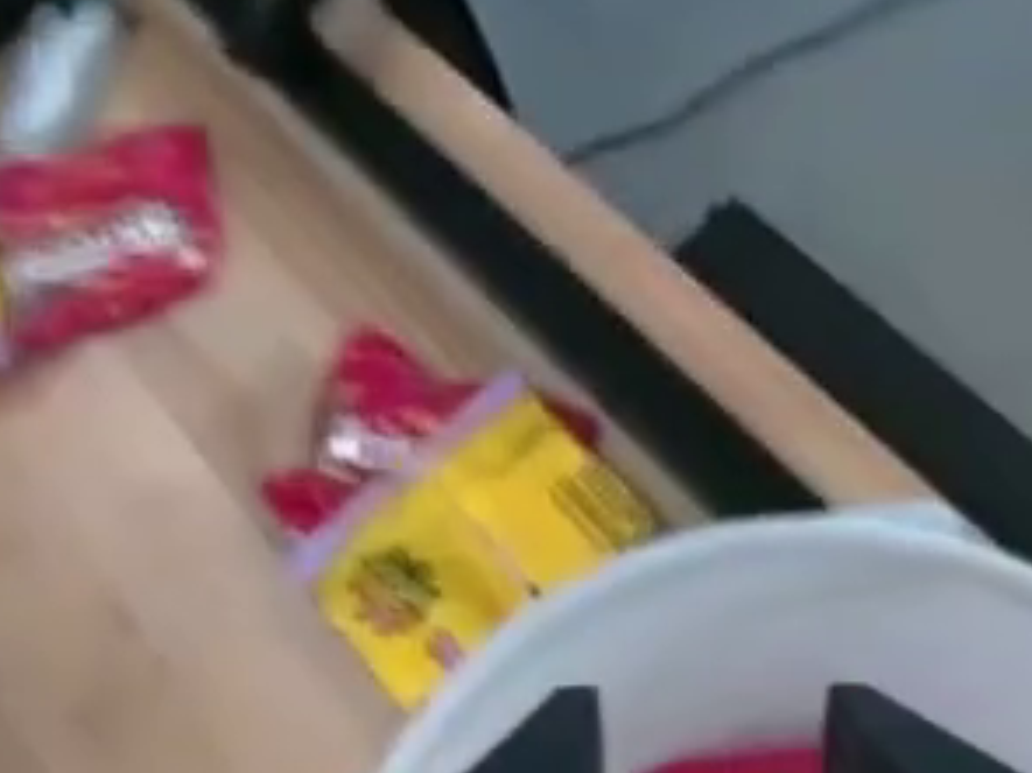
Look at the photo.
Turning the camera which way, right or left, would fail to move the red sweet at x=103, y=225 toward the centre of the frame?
Right.
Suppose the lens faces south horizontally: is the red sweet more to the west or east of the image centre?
East.
